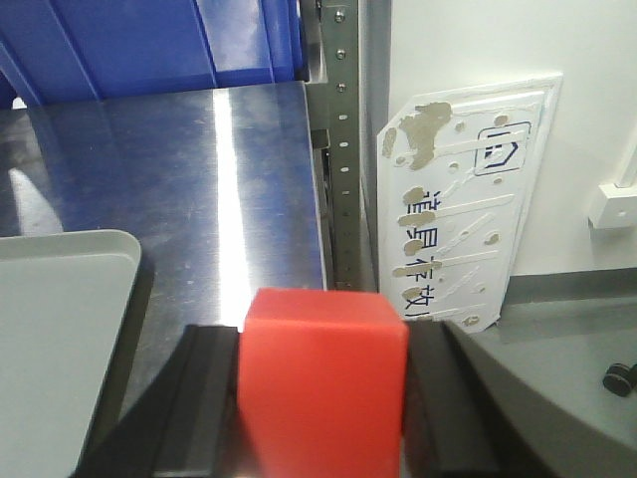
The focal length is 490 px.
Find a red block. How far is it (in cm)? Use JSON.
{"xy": [323, 354], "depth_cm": 9.2}
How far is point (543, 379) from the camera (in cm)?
108.0
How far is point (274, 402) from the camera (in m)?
0.092
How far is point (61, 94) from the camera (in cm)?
55.2
